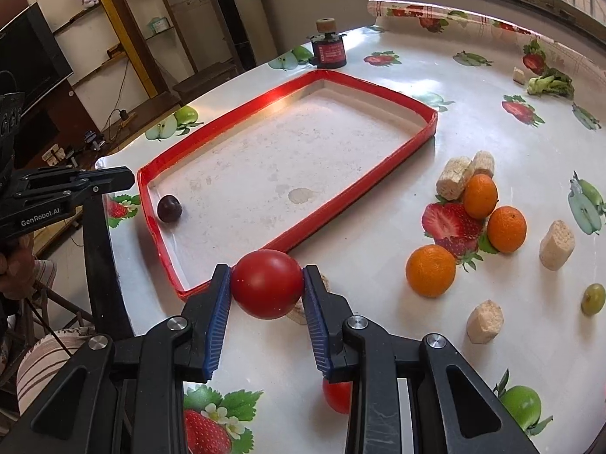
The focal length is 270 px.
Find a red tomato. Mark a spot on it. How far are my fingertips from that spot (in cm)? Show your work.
Where the fingertips would meet: pixel (266, 277), depth ≈ 12.9 cm
Red tomato: pixel (266, 279), depth ≈ 10.4 cm
Ahead = object depth - fingertip depth = 10.4 - 12.9 = -2.5 cm
Right of the fingertips ≈ 0.0 cm
Down from the fingertips ≈ -0.6 cm
Distance = √(ahead² + right² + down²) = √((-2.5)² + 0.0² + (-0.6)²) = 2.6 cm
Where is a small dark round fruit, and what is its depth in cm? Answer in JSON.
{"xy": [169, 208], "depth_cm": 25.7}
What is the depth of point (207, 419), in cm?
12.5
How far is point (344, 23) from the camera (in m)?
1.388
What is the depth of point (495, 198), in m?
0.153
